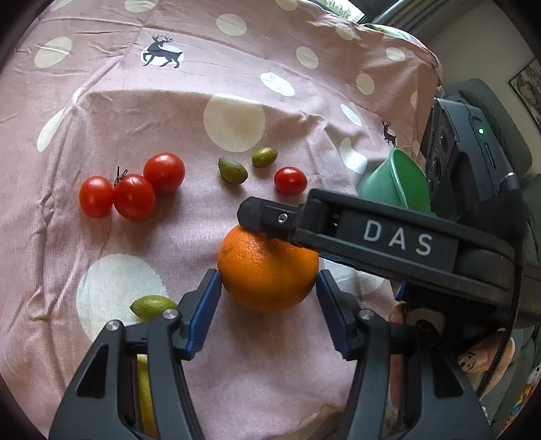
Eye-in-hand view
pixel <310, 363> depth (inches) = 5.0
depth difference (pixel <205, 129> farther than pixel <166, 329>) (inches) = 4.1
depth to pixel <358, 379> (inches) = 1.8
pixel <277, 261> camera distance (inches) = 4.1
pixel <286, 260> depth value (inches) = 4.1
